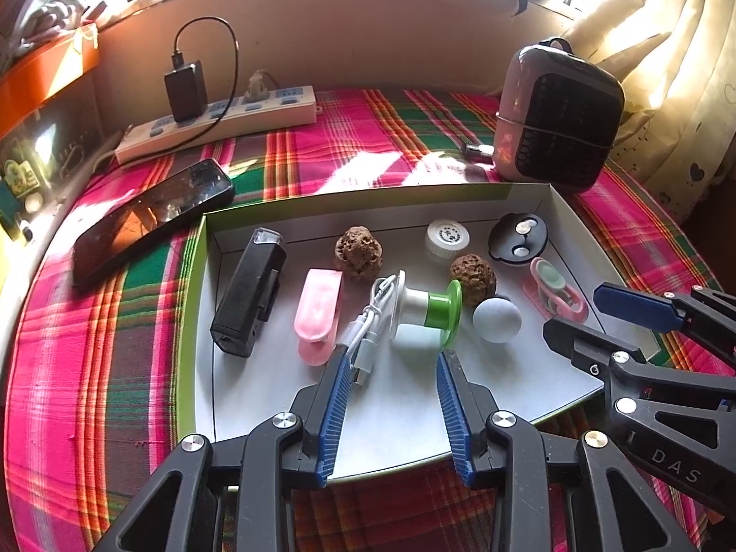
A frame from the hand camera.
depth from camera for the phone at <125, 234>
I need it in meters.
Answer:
0.174 m
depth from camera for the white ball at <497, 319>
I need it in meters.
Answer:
0.150 m
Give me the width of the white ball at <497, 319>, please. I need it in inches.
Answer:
0.9 in
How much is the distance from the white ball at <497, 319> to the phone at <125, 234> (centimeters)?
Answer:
26.5 cm
